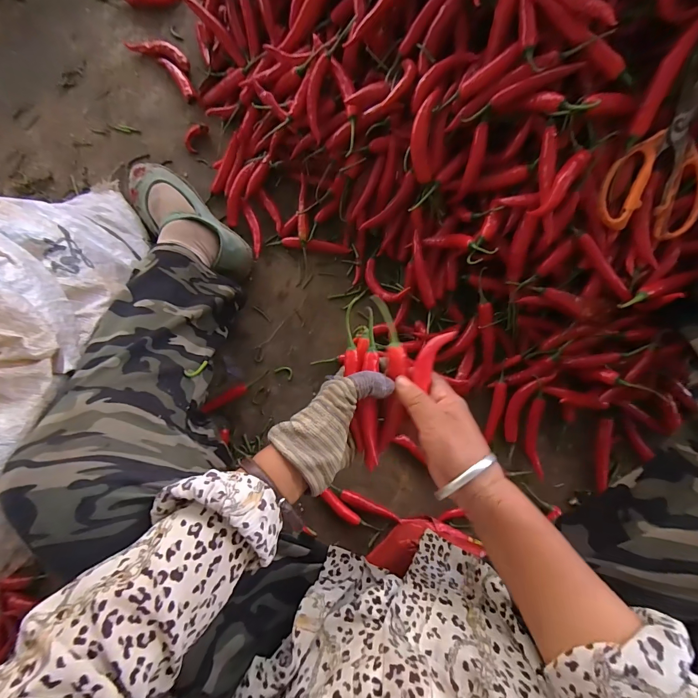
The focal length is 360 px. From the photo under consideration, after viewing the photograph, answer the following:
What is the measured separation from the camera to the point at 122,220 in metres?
0.491

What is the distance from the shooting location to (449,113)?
16.09 inches

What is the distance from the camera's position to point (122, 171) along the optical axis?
543 mm

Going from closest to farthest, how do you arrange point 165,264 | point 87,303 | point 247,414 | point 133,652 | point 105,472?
point 133,652
point 105,472
point 87,303
point 165,264
point 247,414

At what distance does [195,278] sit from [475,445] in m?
0.360

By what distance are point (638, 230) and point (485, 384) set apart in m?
0.241

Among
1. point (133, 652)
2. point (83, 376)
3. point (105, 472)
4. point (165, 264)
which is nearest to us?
point (133, 652)

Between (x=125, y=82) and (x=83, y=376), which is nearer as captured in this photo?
(x=83, y=376)

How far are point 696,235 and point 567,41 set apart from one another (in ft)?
0.888

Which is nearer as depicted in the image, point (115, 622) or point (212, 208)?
point (115, 622)

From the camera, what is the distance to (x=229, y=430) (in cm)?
51.1

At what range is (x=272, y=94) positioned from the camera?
0.473 m

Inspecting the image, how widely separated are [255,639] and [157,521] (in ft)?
0.430

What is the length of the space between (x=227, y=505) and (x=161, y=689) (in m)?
0.111

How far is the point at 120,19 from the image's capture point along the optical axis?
562 mm

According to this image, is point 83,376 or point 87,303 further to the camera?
point 87,303

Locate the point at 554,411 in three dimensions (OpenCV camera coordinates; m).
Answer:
(0.274, 0.083, 0.480)

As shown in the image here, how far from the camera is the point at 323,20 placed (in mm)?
458

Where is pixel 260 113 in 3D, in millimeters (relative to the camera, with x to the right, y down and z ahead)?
(-127, -338, 516)

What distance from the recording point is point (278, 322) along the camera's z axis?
529 millimetres

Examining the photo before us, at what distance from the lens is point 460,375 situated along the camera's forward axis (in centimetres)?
48.9

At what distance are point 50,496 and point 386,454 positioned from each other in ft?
1.183

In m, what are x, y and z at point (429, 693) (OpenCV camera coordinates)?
(0.050, 0.215, 0.224)
